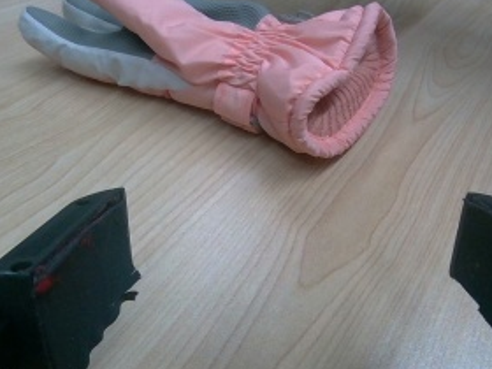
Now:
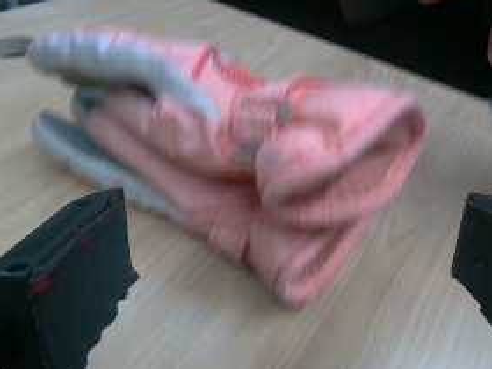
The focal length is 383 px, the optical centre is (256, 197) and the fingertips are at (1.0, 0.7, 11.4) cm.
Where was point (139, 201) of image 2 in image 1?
[140, 84]
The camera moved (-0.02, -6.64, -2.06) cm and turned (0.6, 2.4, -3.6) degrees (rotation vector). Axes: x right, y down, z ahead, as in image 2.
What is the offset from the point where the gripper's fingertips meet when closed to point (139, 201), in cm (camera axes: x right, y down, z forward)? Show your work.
Same point in image 1: (140, 84)
Lens distortion: small
Without the rotation = (140, 84) rotated by (-0.6, -2.4, 3.6) degrees = (130, 79)
Shift in y = 79 - 201 = -122 px
Pixels from centre = 79 - 197 = -118 px
Depth = (focal length * move down - pixels from centre * move ahead) / shift = (383 * (-6.64) - (-118) * (-2.06)) / (-122) = (-2543.12 - 243.08) / (-122) = -2786.2 / (-122) = 22.8 cm
Right of the camera = (x - centre x) * depth / focal length = (139 - 256) * 22.8 / 383 = -7.0 cm
Down from the camera = (y - centre y) * depth / focal length = (201 - 197) * 22.8 / 383 = 0.2 cm
Offset = (right, down, depth) - fingertips = (-7.0, 0.2, 22.8) - (1.0, 0.7, 11.4) = (-8.0, -0.5, 11.4) cm
Between the fingers? no
